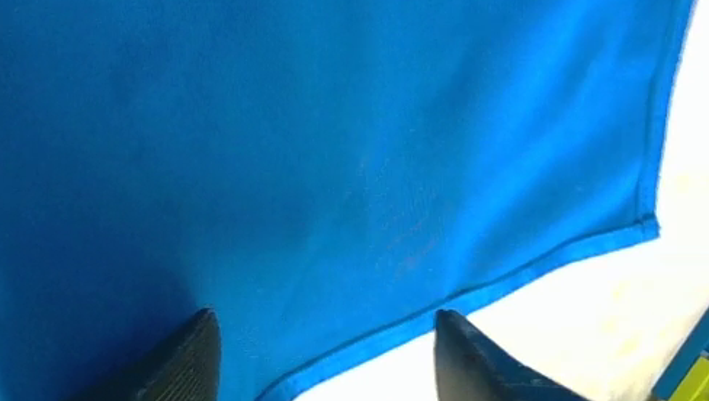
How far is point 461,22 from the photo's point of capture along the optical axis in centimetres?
16.8

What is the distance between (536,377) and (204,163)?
83 mm

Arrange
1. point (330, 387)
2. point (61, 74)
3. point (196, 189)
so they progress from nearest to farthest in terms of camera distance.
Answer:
point (61, 74), point (196, 189), point (330, 387)

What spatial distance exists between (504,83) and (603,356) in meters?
0.177

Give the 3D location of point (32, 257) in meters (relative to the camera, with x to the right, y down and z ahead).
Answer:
(-0.067, 0.012, 0.127)

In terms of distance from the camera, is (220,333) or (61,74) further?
(220,333)

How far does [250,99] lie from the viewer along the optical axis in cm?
14.2

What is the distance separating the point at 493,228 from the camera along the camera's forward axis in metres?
0.207

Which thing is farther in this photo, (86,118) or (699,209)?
(699,209)

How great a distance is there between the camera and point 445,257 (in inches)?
7.86

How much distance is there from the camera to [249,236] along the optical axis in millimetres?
155

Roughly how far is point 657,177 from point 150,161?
19.0cm

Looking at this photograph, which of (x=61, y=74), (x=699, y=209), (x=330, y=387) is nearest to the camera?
(x=61, y=74)

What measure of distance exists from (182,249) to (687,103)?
20.4 cm

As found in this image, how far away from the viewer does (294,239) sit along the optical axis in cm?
16.4

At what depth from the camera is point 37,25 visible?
112mm

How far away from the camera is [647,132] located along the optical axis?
0.754 ft

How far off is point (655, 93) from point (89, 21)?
0.187 meters

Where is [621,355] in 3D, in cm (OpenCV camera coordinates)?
(13.2, 7.7, 31.2)

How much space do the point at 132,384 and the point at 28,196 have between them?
5.0cm

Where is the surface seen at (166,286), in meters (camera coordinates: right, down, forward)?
(-0.045, 0.021, 0.146)

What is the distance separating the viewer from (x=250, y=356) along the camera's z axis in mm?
170

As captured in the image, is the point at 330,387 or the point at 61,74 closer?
the point at 61,74
